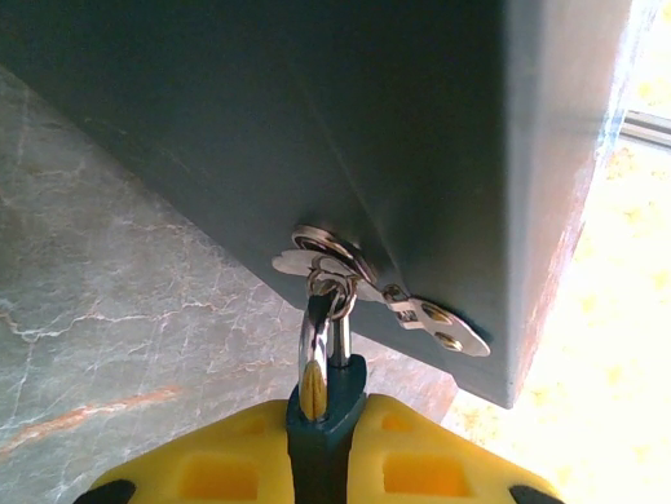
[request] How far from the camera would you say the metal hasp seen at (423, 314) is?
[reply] 8.2cm.
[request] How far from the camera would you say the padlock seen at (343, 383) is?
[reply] 8.4cm.
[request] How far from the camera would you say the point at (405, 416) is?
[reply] 8.1cm.
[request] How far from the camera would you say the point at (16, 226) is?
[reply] 9.8cm.
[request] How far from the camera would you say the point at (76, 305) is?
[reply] 11.8cm.
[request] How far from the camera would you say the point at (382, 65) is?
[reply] 4.1cm.
